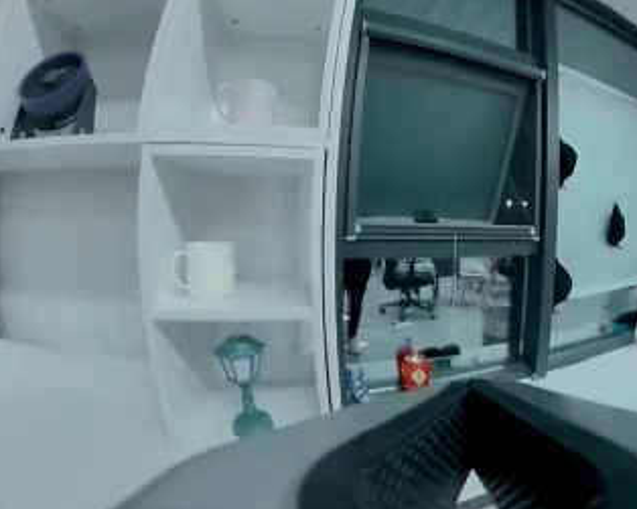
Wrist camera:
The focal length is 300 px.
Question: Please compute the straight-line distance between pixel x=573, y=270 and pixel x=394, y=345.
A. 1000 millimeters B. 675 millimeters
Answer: A

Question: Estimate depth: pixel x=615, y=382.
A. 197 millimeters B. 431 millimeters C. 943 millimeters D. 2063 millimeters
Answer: C

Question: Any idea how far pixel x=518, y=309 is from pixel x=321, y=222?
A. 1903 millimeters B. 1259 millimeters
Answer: B

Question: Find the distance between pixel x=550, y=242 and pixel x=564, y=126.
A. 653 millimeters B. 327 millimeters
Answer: A

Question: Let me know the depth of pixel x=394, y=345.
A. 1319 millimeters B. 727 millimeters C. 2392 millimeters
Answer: A

